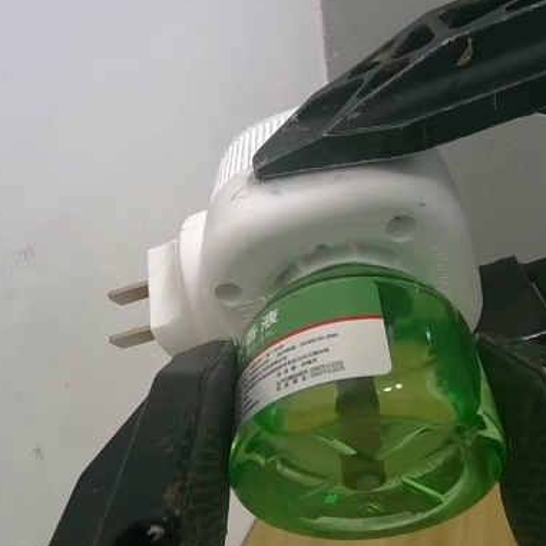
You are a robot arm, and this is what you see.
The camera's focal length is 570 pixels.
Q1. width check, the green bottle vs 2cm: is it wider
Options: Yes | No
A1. Yes

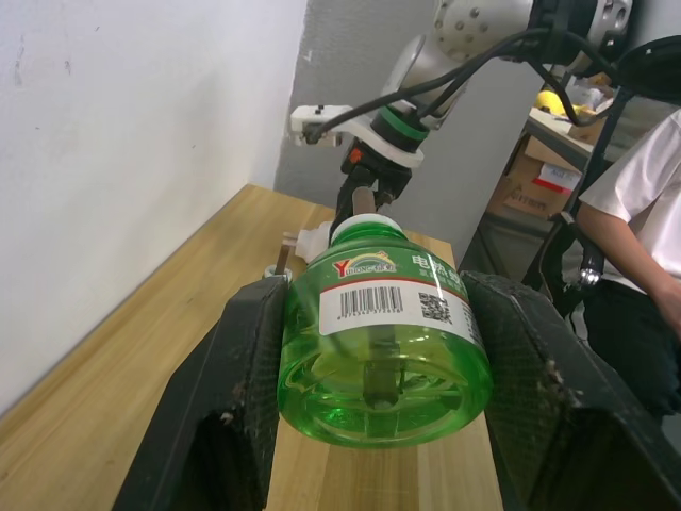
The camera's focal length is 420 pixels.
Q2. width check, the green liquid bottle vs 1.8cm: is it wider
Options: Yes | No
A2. Yes

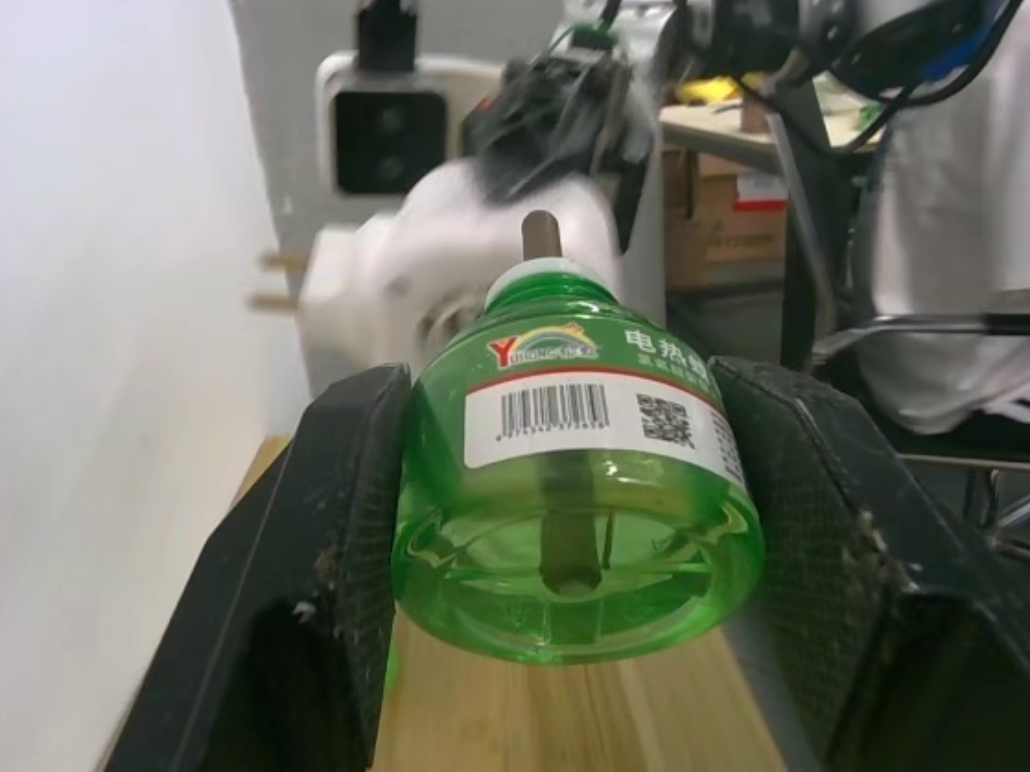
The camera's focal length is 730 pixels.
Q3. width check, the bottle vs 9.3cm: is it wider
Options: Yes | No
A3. No

